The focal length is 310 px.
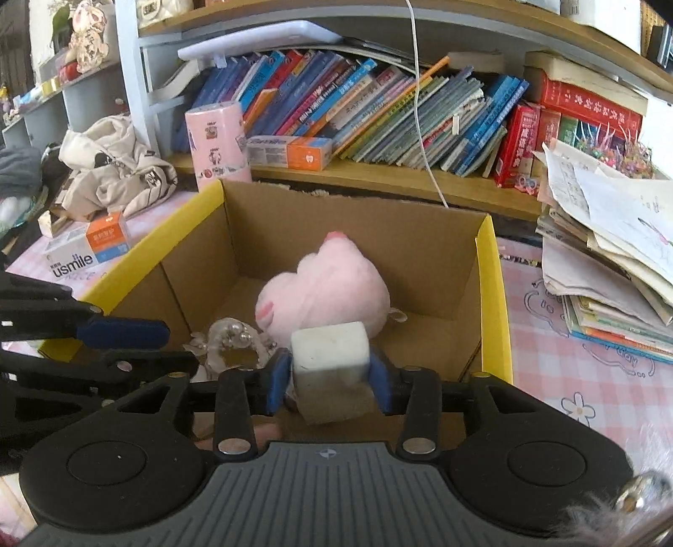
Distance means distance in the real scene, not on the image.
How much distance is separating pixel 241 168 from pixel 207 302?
0.230 m

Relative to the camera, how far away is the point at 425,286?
0.271 meters

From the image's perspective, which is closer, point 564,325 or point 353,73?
point 564,325

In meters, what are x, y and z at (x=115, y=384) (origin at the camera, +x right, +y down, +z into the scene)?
(-0.082, 0.041, 0.098)

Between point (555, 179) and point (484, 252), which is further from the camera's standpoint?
point (555, 179)

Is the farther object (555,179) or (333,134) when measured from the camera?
(333,134)

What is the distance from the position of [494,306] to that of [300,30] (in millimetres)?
393

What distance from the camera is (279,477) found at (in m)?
0.047

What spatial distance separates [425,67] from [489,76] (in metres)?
0.109

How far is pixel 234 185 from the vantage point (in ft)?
0.890

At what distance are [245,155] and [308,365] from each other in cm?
38.6

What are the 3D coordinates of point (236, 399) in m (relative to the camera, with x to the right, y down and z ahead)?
(-0.023, 0.031, 0.075)

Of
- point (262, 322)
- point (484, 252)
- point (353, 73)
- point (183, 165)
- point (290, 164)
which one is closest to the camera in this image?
point (484, 252)

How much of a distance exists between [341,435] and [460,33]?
62.5 centimetres

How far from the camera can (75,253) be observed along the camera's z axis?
35.6 centimetres

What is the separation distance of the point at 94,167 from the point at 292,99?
39.3 cm

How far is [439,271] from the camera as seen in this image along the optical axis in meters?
0.256

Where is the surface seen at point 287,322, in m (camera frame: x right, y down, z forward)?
(-0.029, 0.031, 0.235)

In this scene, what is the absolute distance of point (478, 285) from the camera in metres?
0.204

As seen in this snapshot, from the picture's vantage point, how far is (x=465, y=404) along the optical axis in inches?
3.15

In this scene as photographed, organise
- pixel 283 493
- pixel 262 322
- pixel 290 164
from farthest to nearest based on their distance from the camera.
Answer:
pixel 290 164 → pixel 262 322 → pixel 283 493

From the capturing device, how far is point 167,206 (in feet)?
1.650

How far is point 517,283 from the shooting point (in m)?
0.331
